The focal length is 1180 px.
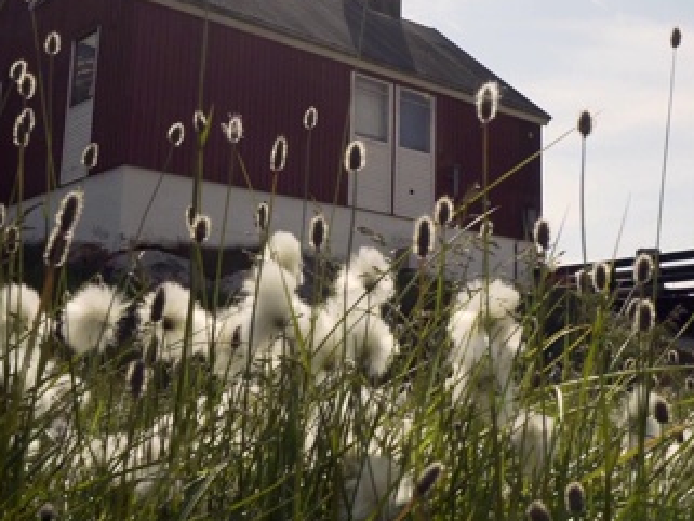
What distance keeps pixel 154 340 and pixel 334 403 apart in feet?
1.39

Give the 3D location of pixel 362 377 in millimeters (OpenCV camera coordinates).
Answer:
(35, 258, 2614)

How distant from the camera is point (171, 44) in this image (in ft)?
69.4

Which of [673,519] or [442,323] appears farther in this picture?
[442,323]

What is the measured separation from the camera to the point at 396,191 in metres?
24.1

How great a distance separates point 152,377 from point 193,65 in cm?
1919

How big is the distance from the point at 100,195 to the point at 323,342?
61.5 ft

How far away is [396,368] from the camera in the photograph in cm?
381

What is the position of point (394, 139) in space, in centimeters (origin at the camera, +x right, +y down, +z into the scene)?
(99, -251, 2432)

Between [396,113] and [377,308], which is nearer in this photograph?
[377,308]

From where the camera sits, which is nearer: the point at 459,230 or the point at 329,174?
the point at 459,230

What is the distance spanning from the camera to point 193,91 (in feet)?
71.8

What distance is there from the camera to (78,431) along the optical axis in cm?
246

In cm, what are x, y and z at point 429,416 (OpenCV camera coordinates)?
(19, 35, 268)

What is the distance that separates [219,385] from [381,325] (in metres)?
0.41

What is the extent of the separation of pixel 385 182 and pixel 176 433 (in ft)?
72.1

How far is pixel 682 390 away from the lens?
4466 mm

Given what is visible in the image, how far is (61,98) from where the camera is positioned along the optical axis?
902 inches

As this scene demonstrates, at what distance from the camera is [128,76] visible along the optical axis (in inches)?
812

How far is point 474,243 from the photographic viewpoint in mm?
2907

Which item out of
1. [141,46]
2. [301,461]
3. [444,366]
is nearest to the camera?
[301,461]

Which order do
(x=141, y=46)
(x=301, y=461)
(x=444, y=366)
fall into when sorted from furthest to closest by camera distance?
(x=141, y=46) → (x=444, y=366) → (x=301, y=461)

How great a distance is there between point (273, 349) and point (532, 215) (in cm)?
2375
